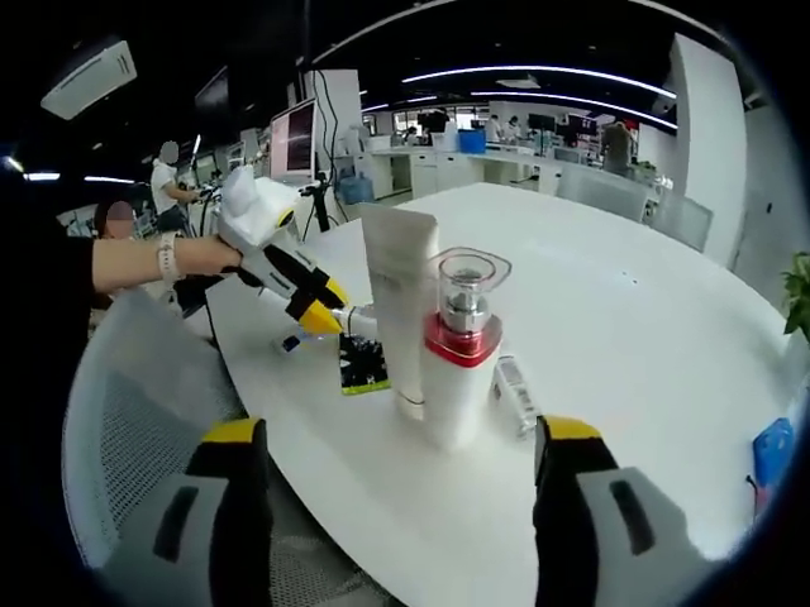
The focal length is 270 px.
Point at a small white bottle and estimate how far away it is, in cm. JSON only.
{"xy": [462, 331], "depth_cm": 13.3}
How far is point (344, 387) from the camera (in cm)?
26.8
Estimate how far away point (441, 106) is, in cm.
452.4
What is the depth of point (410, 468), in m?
0.193
